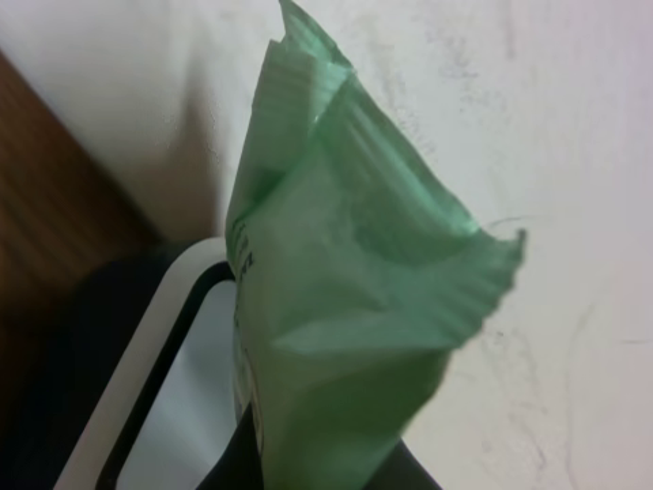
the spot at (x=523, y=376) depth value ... 23.8 cm.
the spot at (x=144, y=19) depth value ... 15.9 cm.
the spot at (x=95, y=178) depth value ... 20.5 cm.
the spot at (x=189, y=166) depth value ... 19.9 cm.
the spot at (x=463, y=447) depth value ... 30.1 cm.
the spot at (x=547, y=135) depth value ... 15.4 cm.
